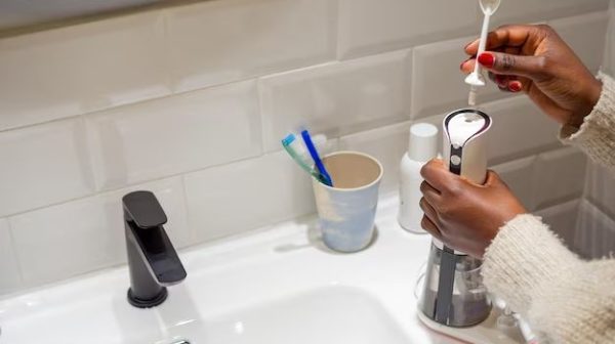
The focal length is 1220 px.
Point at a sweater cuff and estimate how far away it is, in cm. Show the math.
Position in the image: (524, 261)
Edges: (499, 297), (547, 227)
Size in the image = √((547 - 499)² + (297 - 227)²) = 85 px
Actual size ≈ 8.4 cm
Depth = focal length × actual size / size in the image = 1220 × 8.4 / 85 = 120.6 cm
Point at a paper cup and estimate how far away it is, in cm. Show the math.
Position in the image: (349, 201)
Edges: (342, 251), (354, 152)
Size in the image = √((354 - 342)² + (251 - 152)²) = 100 px
Actual size ≈ 11.8 cm
Depth = focal length × actual size / size in the image = 1220 × 11.8 / 100 = 144.0 cm
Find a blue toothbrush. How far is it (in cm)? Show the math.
Position in the image: (317, 158)
Edges: (302, 131), (330, 185)
Size in the image = √((330 - 302)² + (185 - 131)²) = 61 px
Actual size ≈ 7.1 cm
Depth = focal length × actual size / size in the image = 1220 × 7.1 / 61 = 142.0 cm
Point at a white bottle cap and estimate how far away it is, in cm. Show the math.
Position in the image: (423, 142)
Edges: (420, 161), (425, 123)
Size in the image = √((425 - 420)² + (161 - 123)²) = 38 px
Actual size ≈ 4.5 cm
Depth = focal length × actual size / size in the image = 1220 × 4.5 / 38 = 144.5 cm
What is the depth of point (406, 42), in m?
1.440
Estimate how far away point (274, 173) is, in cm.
144.6
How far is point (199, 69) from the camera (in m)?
1.341
